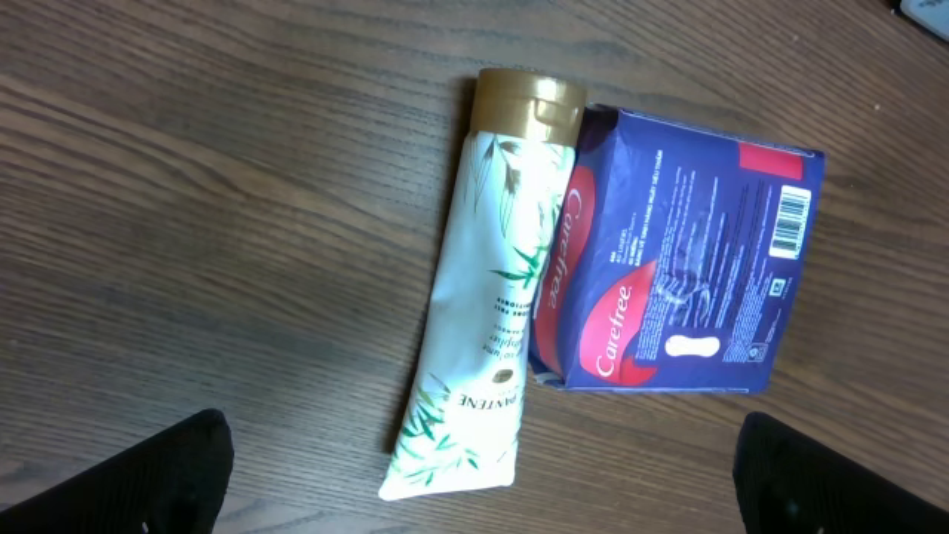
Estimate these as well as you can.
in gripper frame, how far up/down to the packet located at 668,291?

down by 29mm

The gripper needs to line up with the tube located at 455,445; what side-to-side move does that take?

left by 9mm

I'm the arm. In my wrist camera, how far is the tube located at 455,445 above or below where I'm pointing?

down by 104mm

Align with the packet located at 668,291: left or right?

right

